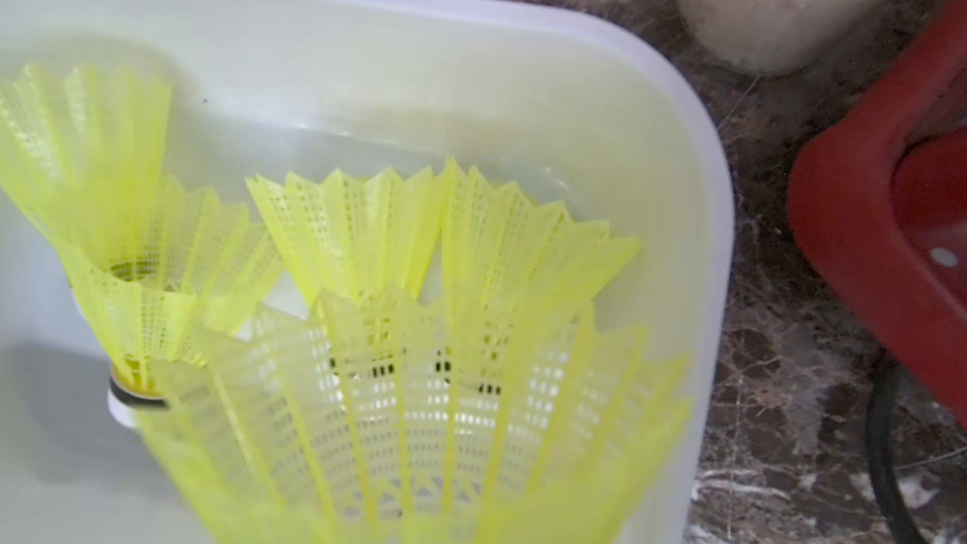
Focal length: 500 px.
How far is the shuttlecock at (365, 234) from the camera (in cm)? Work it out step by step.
Physical span ≈ 4.9 cm
Opposite edges: (275, 239), (439, 230)
Span in the image = √((439 - 275)² + (239 - 230)²) = 164 px
Depth = focal length · physical span / span in the image = 500 · 4.9 / 164 = 14.9 cm
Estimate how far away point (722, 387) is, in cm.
18.2
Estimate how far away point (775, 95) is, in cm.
18.1
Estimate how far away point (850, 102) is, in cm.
17.9
